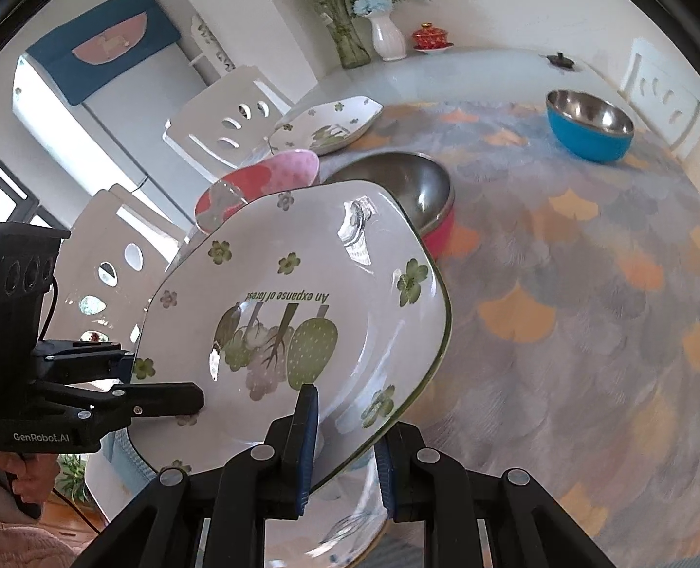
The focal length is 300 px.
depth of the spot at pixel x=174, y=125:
466 mm
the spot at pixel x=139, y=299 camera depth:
431 mm
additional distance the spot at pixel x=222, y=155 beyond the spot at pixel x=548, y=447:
436 mm
